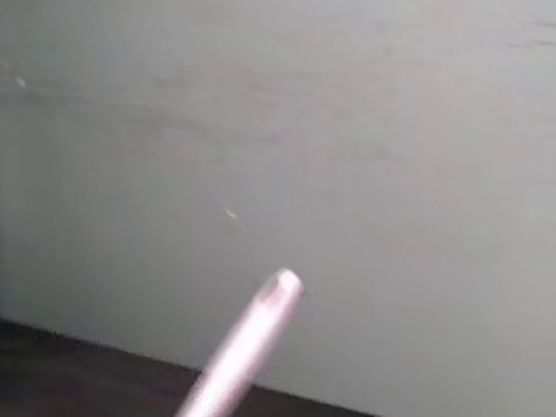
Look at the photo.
Seen from the camera, the spot at <31, 194> lies at a depth of 92.0 cm.
The image puts the spot at <366, 382> at a depth of 78.7 cm.
From where the picture was taken, the spot at <48, 136> is about 88.3 cm away.
The spot at <355, 58> has a depth from the camera of 69.7 cm.
Along the camera's viewing axis, the spot at <197, 365> is 87.8 cm out.
